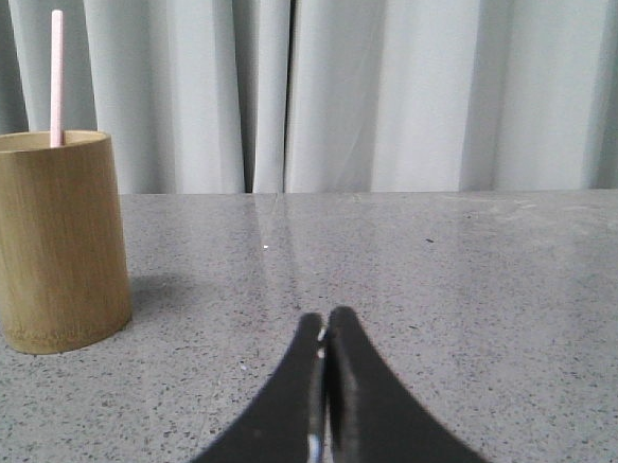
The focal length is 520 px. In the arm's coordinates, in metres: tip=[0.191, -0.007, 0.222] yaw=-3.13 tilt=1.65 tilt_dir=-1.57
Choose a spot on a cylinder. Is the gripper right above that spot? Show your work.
Cylinder: pixel (53, 238)
Where the gripper would land: below the image
Offset right in the image ≈ -0.164 m
Offset up in the image ≈ 0.186 m
Image right, in the arm's axes = (cos(yaw), sin(yaw)) = (cos(-3.13), sin(-3.13)) = (-1.000, -0.012)
Image up, in the arm's axes = (-sin(yaw), cos(yaw)) = (0.012, -1.000)
Move = offset right × image right + offset up × image up = -0.164 × (-1.000, -0.012) + 0.186 × (0.012, -1.000) = (0.166, -0.184) m
New position = tip + move = (0.191, -0.007) + (0.166, -0.184) = (0.357, -0.191) m
Distance to move = √(0.166² + (-0.184)²) = 0.248 m
Lined up (within 0.02 m)? 0.248 ≥ 0.02, so no
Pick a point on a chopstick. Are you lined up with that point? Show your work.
Chopstick: pixel (57, 77)
Where the gripper would land: below the image
Offset right in the image ≈ -0.182 m
Offset up in the image ≈ 0.265 m
Image right, in the arm's axes = (cos(yaw), sin(yaw)) = (cos(-3.13), sin(-3.13)) = (-1.000, -0.012)
Image up, in the arm's axes = (-sin(yaw), cos(yaw)) = (0.012, -1.000)
Move = offset right × image right + offset up × image up = -0.182 × (-1.000, -0.012) + 0.265 × (0.012, -1.000) = (0.185, -0.263) m
New position = tip + move = (0.191, -0.007) + (0.185, -0.263) = (0.376, -0.270) m
Distance to move = √(0.185² + (-0.263)²) = 0.322 m
Lined up (within 0.02 m)? 0.322 ≥ 0.02, so no
